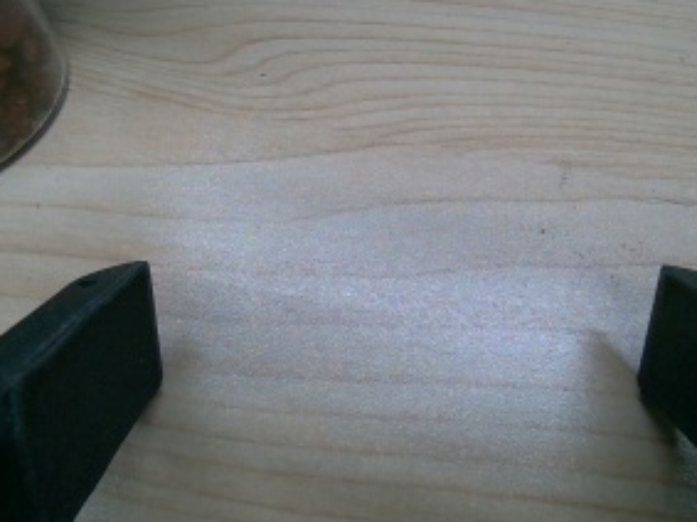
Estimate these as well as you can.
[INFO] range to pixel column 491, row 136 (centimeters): 12.3
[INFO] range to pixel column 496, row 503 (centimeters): 8.8
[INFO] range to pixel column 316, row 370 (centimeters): 9.8
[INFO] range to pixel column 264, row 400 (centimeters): 9.6
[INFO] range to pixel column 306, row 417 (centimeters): 9.5
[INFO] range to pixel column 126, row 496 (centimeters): 8.9
